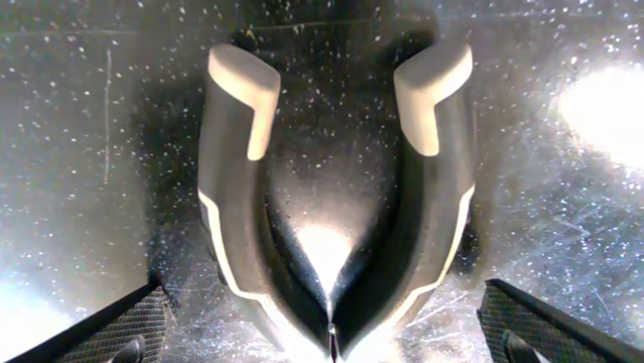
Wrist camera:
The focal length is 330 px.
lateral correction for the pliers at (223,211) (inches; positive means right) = -0.7
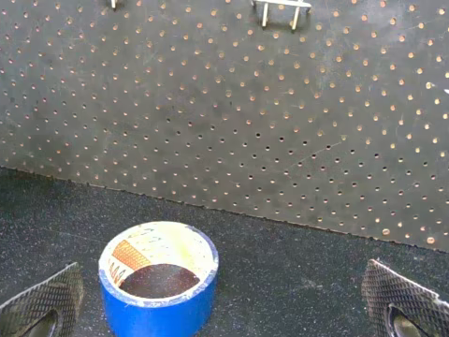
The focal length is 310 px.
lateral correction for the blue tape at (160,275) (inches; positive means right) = -2.4
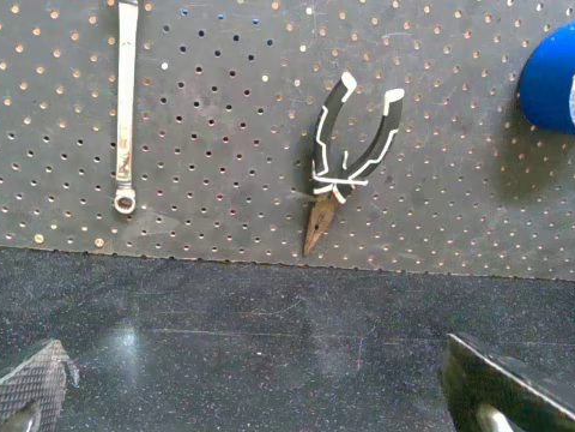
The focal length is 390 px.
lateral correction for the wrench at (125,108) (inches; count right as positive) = -4.2
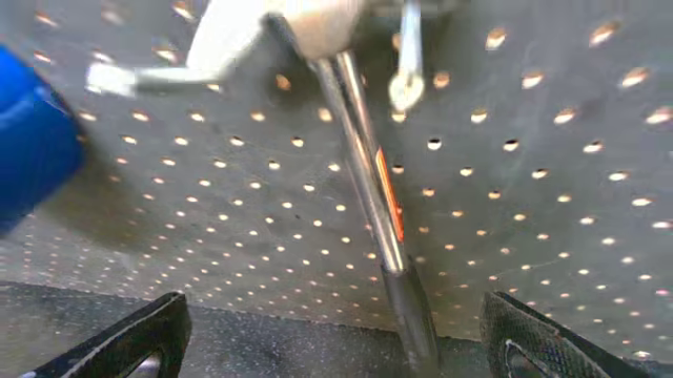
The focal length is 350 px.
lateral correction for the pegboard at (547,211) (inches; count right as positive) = 3.5
